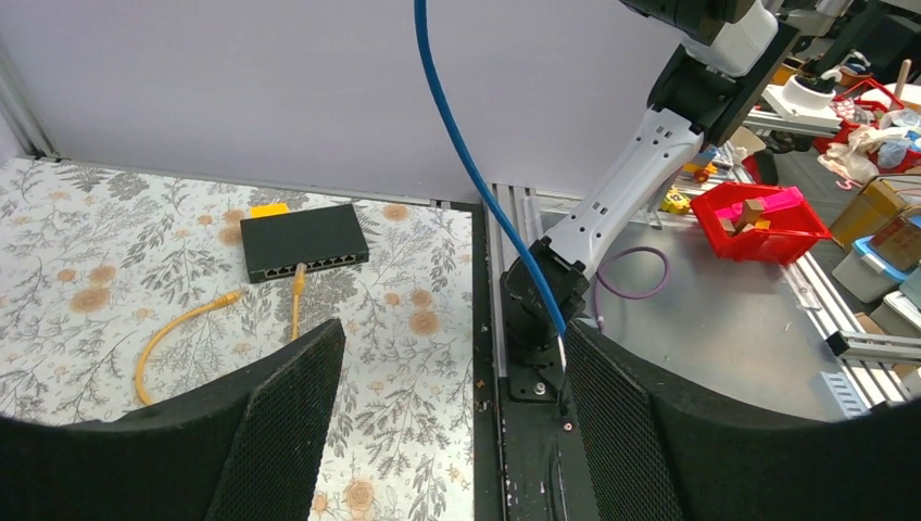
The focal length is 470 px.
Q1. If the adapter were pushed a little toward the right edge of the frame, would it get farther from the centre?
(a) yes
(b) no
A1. b

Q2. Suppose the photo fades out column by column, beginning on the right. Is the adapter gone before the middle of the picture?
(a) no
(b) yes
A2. a

